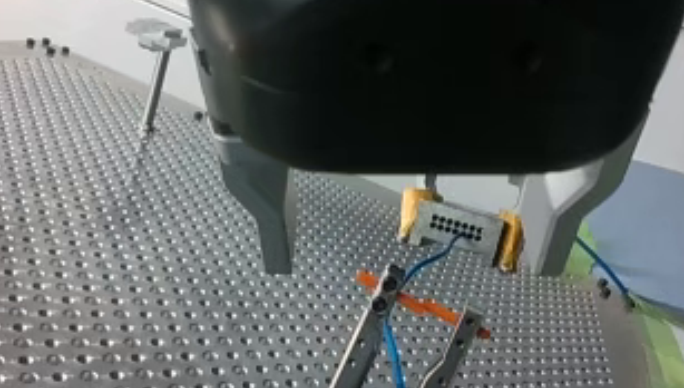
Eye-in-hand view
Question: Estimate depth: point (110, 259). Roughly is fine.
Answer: about 0.46 meters

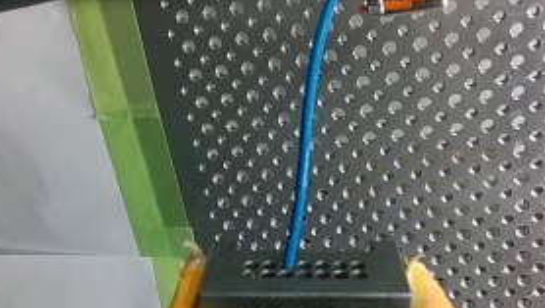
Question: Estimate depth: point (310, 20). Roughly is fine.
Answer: about 0.41 meters

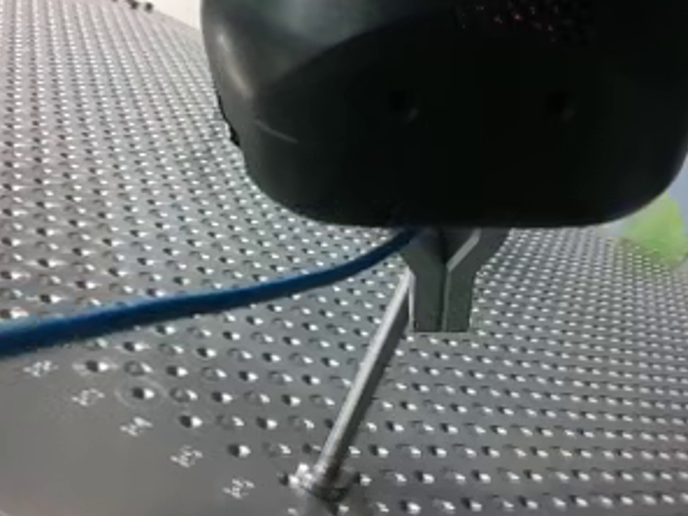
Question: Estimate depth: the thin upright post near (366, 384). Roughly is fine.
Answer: about 0.23 meters

